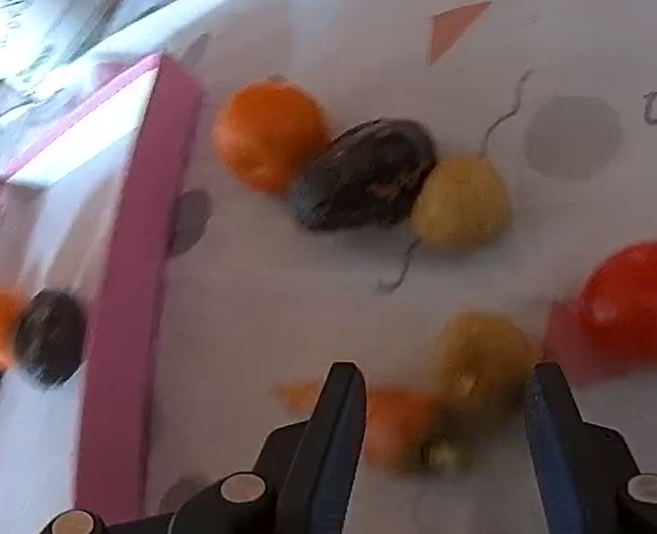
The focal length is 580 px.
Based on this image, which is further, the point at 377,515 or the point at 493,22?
the point at 493,22

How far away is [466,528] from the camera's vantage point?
0.129 m

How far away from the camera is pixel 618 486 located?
0.075m

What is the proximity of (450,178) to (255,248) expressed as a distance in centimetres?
8.6

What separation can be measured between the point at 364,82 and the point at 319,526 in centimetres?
17.7

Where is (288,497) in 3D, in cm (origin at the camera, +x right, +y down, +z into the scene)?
(-0.7, 3.4, 8.2)

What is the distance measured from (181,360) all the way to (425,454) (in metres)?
0.110

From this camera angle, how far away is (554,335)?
0.138 m

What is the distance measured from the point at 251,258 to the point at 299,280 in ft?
0.084

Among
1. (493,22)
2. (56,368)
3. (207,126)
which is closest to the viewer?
(493,22)

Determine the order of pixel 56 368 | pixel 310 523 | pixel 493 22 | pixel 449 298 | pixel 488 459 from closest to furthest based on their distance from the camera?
1. pixel 310 523
2. pixel 488 459
3. pixel 449 298
4. pixel 493 22
5. pixel 56 368

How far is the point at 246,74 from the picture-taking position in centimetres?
26.5

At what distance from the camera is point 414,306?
164mm

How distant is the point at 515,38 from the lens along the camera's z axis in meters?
0.186

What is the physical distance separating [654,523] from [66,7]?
0.507 m

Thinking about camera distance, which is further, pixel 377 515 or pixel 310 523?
pixel 377 515

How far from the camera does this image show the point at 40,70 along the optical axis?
0.443 metres

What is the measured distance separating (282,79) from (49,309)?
145 millimetres

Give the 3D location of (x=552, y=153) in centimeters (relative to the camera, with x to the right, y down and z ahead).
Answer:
(6.6, -3.4, 16.0)

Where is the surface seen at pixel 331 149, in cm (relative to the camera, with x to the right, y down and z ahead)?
(0.1, -3.4, 16.5)

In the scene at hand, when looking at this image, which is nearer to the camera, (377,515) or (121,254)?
(377,515)

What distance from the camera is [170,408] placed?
200 mm

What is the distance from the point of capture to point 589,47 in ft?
0.549
